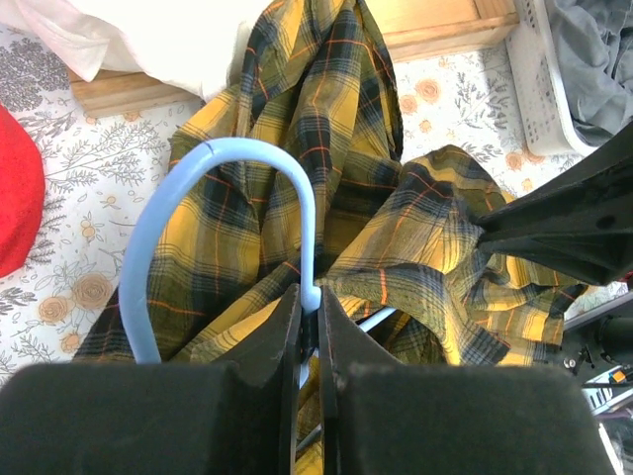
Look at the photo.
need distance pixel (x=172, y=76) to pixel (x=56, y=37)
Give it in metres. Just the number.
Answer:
0.084
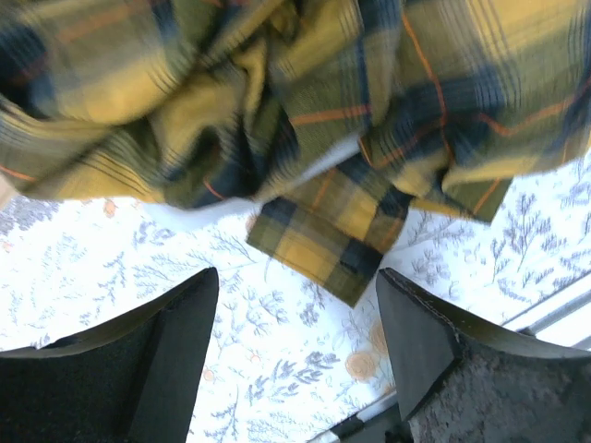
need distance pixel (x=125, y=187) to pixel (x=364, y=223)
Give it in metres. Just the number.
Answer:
0.192
